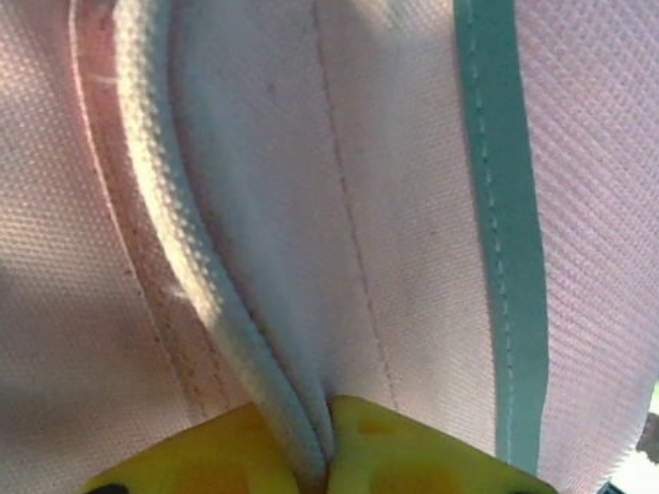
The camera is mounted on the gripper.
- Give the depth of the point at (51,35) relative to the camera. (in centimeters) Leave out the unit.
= 6.5
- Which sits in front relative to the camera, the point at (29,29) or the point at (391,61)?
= point at (29,29)
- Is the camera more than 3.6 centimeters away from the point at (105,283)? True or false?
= true
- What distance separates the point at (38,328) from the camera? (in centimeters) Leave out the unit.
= 7.9
